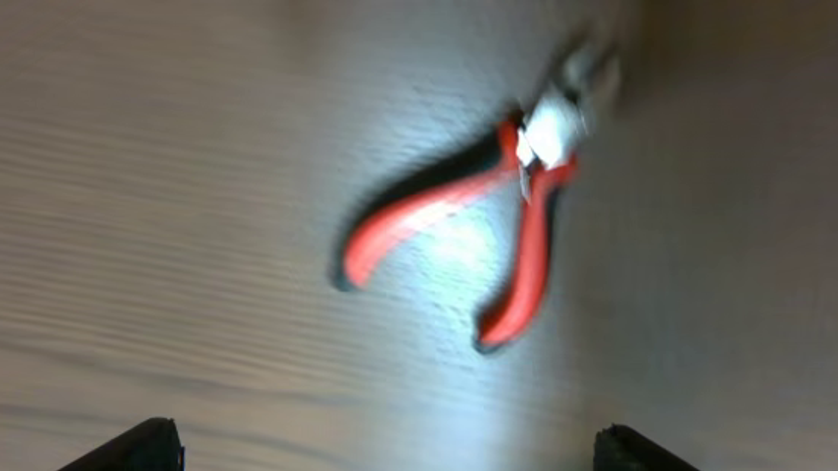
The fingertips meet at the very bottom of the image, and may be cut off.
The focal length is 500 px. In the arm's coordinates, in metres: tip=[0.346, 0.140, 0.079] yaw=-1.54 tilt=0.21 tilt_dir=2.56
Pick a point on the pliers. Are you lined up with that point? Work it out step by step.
Pliers: at (526, 151)
Going straight down, the gripper lands at: (421, 222)
Gap right in the image ~ 0.029 m
Gap up in the image ~ 0.029 m
Image right, in the arm's axes = (cos(yaw), sin(yaw)) = (cos(-1.54), sin(-1.54)) = (0.031, -1.000)
Image up, in the arm's axes = (-sin(yaw), cos(yaw)) = (1.000, 0.031)
Move = gap right * image right + gap up * image up = 0.029 * (0.031, -1.000) + 0.029 * (1.000, 0.031) = (0.030, -0.028) m
Goal = tip + move = (0.346, 0.140) + (0.030, -0.028) = (0.376, 0.112) m
Distance to move = sqrt(0.030**2 + (-0.028)**2) = 0.041 m
Lined up (within 0.02 m)? 0.041 >= 0.02, so no
